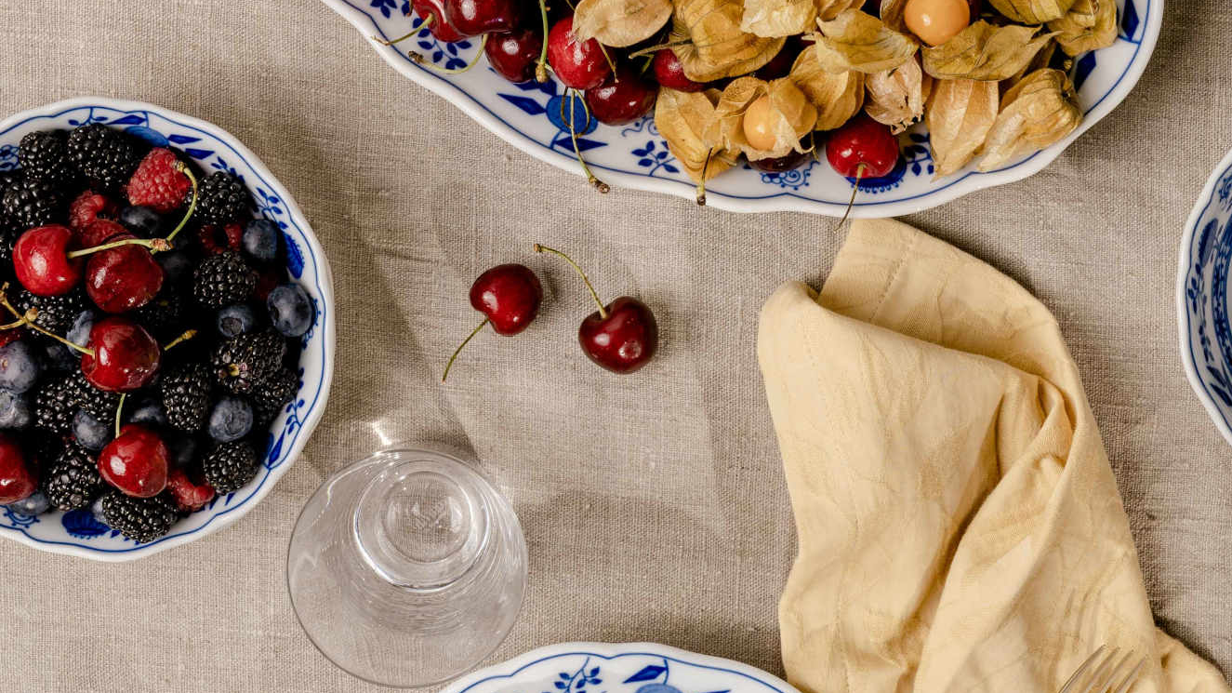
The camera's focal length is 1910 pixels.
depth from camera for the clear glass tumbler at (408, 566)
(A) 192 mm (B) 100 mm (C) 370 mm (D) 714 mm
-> (D)
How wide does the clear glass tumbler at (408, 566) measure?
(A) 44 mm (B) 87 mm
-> (B)
